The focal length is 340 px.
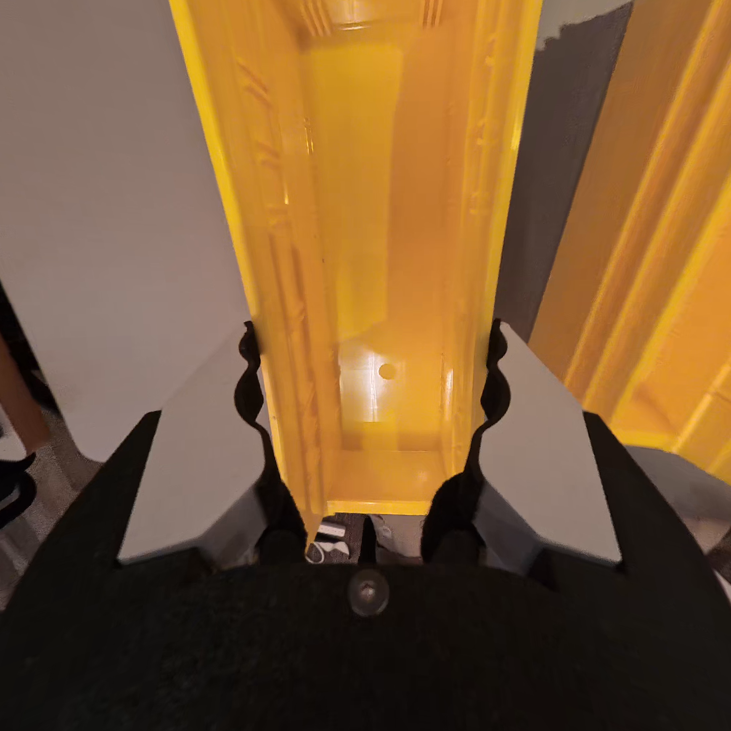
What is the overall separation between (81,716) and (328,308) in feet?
0.723

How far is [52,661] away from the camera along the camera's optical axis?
0.048 meters

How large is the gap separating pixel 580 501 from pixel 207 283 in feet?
1.131

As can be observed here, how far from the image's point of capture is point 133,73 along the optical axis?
254 millimetres

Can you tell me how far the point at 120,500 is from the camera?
0.224ft

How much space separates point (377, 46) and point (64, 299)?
370 mm

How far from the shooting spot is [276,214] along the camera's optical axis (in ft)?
0.529

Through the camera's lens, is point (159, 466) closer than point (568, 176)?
Yes

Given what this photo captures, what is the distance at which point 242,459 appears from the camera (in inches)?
2.97

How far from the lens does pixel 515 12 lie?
10.8 centimetres

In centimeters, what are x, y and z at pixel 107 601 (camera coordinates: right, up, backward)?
(-3.9, -3.6, -5.4)

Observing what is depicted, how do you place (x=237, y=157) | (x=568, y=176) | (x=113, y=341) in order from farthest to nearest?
(x=113, y=341) > (x=568, y=176) > (x=237, y=157)

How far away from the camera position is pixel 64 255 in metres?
0.328

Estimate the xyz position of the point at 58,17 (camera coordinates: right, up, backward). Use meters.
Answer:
(-0.219, 0.250, -0.242)

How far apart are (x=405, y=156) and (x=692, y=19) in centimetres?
14.6

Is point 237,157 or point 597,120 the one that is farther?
point 597,120

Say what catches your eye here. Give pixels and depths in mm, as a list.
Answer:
- yellow bin (363, 171): 216 mm

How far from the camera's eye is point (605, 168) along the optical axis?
8.80 inches
